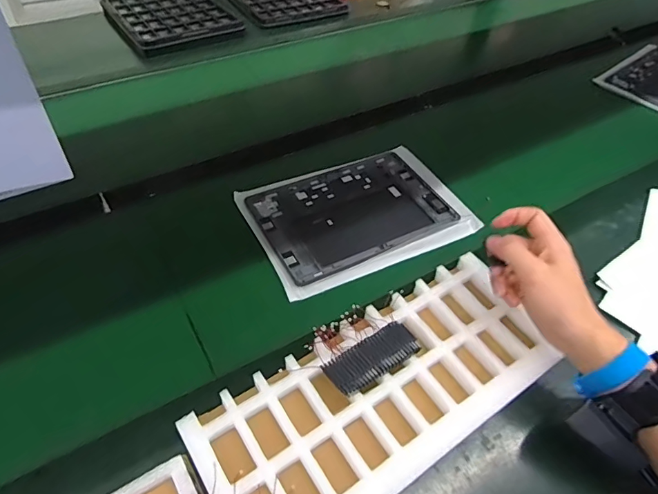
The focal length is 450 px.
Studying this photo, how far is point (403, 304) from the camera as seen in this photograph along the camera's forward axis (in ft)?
1.622

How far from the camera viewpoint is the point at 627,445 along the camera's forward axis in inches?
15.39

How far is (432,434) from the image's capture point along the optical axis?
0.411 meters

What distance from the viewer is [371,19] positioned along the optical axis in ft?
3.567

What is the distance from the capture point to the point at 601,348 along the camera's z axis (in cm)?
39.7

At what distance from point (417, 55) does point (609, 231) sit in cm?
75.0

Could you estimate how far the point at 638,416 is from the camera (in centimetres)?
39.3

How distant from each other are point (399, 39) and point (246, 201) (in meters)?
0.740

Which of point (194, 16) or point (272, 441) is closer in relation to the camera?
point (272, 441)

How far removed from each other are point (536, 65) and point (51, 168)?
93.5 cm

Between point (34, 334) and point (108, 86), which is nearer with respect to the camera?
point (34, 334)

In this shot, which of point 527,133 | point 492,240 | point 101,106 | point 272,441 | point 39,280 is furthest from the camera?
point 527,133

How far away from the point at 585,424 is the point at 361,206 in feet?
1.199

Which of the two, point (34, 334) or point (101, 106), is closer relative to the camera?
point (34, 334)

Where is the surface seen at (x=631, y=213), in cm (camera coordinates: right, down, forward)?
(42.3, -4.7, 65.1)

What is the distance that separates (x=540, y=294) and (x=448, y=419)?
0.141m

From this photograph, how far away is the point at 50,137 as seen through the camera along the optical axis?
1.595ft

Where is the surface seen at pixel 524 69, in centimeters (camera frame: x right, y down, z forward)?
(41.1, -37.4, 97.3)

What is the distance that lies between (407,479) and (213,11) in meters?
1.004

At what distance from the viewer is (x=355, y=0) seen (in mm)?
1092

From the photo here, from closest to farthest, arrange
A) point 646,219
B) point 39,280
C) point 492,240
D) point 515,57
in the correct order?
point 492,240, point 39,280, point 646,219, point 515,57

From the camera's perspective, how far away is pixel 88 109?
2.402 ft

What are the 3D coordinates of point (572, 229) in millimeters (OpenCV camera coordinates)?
(336, -24, 639)
